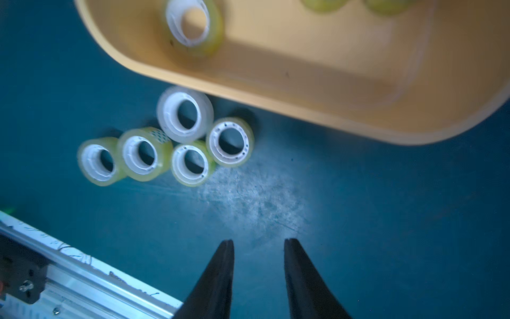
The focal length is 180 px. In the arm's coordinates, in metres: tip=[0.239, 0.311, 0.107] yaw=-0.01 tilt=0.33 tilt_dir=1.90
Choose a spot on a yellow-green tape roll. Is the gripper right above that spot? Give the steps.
Yellow-green tape roll: pixel (190, 178)
Spot straight below the gripper: (264, 193)
Gap right in the picture ≈ -0.074 m
Gap up in the picture ≈ 0.015 m
Picture right, in the arm's axes = (cos(yaw), sin(yaw)) = (cos(-0.01), sin(-0.01)) = (1.000, -0.010)
Picture up, in the arm's axes = (-sin(yaw), cos(yaw)) = (0.010, 1.000)
Move = gap right · picture right + gap up · picture up = -0.074 · (1.000, -0.010) + 0.015 · (0.010, 1.000) = (-0.074, 0.016) m
Target = tip + move = (0.239, 0.311) + (-0.074, 0.016) = (0.165, 0.327) m
Length of the move = √((-0.074)² + 0.016²) = 0.076 m
Lined up (within 0.02 m)? 0.076 ≥ 0.02, so no
